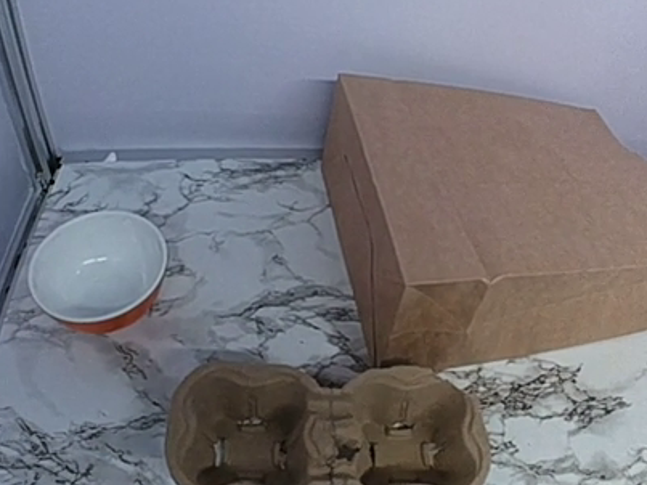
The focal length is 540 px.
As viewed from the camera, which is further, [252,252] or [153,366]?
[252,252]

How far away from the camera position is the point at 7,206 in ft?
1.747

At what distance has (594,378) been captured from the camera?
1.395ft

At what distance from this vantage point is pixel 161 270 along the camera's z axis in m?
0.407

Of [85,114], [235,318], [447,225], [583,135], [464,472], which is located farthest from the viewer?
[85,114]

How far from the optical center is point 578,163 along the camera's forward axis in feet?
1.467

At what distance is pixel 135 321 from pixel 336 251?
19.5 cm

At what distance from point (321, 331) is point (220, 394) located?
11.1 centimetres

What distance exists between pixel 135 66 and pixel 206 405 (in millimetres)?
366

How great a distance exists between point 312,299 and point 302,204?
0.393 feet

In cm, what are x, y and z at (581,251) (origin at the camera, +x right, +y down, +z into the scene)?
(18.9, 0.6, 36.6)

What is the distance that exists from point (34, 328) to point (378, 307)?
0.294 meters

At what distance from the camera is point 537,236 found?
0.374 m

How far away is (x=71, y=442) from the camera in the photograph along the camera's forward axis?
0.358 meters

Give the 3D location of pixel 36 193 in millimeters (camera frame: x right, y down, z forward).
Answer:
(-346, -61, 589)

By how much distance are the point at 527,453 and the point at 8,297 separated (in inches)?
18.50

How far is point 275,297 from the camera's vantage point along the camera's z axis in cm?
46.6

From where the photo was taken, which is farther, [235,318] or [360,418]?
[235,318]

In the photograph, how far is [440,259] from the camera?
1.142 ft

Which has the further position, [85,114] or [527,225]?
[85,114]

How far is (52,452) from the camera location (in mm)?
349

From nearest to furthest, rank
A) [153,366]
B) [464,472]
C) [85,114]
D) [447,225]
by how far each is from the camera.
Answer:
[464,472] → [447,225] → [153,366] → [85,114]

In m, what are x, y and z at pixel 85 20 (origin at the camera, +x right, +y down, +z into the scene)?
(-0.241, -0.228, 0.486)
